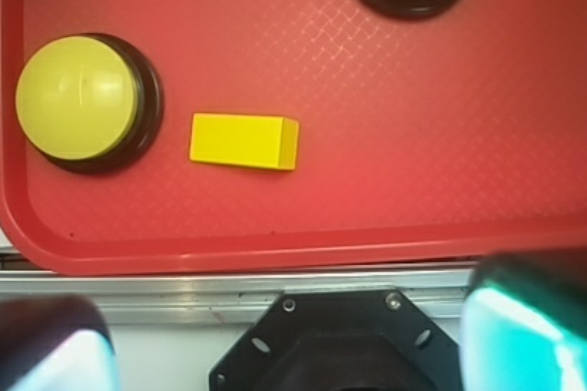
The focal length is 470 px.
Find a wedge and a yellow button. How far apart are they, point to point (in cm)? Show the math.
Wedge: at (245, 142), depth ≈ 27.8 cm
Yellow button: at (79, 99), depth ≈ 26.4 cm
Difference across the image ≈ 9.6 cm
Depth difference = 27.8 − 26.4 = 1.4 cm
Total distance = √(difference across the image² + depth difference²) = √(9.6² + 1.4²) = 9.7 cm
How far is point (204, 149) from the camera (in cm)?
28.6
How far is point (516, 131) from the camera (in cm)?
29.3
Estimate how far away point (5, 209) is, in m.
0.280
